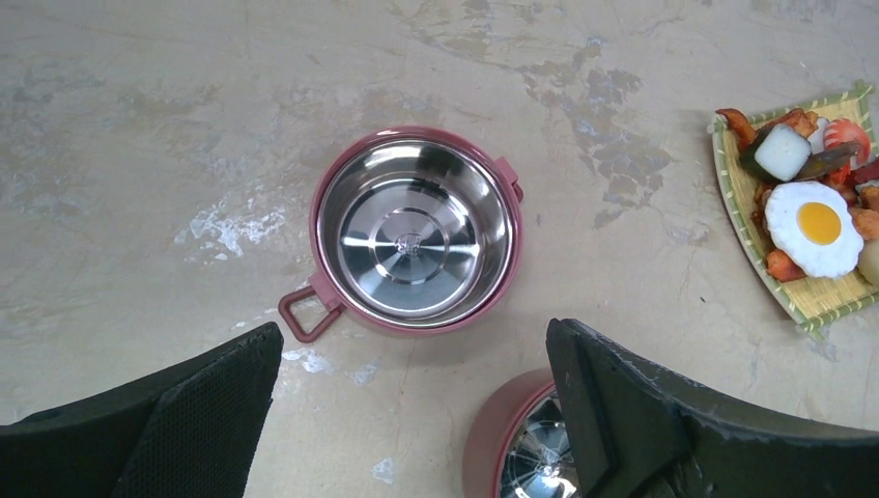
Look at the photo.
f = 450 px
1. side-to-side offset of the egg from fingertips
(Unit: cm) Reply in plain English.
Probably 33.0 cm to the right.
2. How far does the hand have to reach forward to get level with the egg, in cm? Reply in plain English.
19.4 cm.
